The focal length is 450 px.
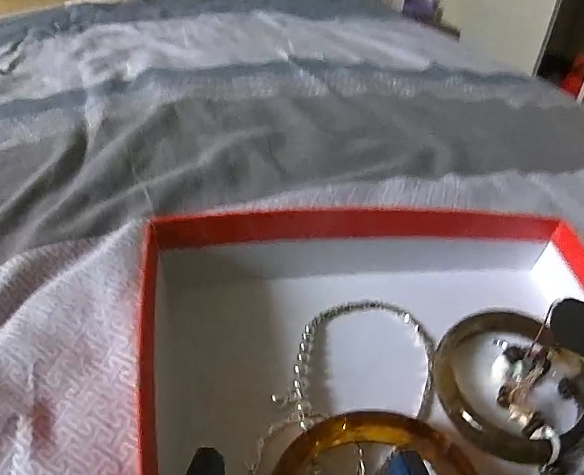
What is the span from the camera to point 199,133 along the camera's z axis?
1.023ft

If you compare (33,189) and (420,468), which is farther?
(33,189)

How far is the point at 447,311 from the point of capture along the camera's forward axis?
0.654 feet

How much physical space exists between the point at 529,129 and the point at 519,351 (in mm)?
330

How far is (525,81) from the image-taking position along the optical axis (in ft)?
1.960

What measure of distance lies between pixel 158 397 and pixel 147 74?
1.239 feet

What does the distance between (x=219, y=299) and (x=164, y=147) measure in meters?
0.146

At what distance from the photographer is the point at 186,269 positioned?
0.186 metres

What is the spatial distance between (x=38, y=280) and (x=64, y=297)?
0.79 inches

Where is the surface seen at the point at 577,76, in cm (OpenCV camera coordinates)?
(94.3, -61.1, 127.3)

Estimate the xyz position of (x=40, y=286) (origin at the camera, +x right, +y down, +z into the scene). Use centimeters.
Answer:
(-11.7, 1.7, 18.7)

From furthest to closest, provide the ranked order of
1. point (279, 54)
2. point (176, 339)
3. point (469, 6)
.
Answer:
point (469, 6)
point (279, 54)
point (176, 339)

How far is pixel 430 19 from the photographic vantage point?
1.615 metres

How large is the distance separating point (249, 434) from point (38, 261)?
0.446 ft

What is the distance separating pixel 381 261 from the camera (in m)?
0.209

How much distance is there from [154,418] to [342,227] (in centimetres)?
11.1

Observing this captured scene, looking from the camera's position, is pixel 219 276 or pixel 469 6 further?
pixel 469 6

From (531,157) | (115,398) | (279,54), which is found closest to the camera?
(115,398)

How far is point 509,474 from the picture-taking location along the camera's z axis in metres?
0.141

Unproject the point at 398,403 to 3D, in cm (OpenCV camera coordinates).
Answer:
(4.1, 6.2, 16.1)

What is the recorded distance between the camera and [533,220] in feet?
0.686

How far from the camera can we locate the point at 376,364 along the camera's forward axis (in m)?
0.174
